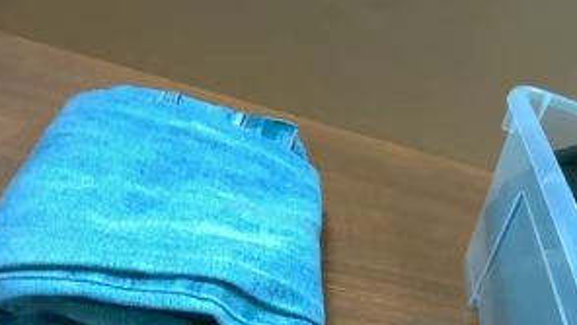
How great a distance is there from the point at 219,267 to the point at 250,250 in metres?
0.03

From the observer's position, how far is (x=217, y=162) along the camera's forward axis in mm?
415

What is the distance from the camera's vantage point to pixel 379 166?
0.57m

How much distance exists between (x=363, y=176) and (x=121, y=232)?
25.8 cm

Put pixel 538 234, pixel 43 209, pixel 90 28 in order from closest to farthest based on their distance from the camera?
pixel 538 234, pixel 43 209, pixel 90 28

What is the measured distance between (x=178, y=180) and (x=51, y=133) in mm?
83

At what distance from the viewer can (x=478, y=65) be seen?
563 millimetres

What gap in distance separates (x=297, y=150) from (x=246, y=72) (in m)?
0.16

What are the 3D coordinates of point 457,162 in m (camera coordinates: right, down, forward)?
(0.168, 0.000, 0.614)

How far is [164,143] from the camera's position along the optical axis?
1.357 feet

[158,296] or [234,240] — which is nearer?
[158,296]

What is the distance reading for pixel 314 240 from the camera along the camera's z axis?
380 millimetres

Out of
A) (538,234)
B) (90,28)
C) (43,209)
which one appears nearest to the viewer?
(538,234)

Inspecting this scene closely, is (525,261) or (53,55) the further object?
(53,55)

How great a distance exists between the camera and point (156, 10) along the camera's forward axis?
581 mm

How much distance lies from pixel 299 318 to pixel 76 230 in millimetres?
115

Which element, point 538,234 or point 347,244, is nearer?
point 538,234

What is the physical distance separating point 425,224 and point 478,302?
102 millimetres

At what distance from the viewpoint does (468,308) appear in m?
0.41

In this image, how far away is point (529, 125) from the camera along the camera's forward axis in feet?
1.16

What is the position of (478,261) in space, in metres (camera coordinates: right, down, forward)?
(0.132, 0.069, 0.422)

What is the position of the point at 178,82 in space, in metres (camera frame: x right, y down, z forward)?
(-0.097, -0.071, 0.608)

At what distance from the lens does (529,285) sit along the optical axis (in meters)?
0.30
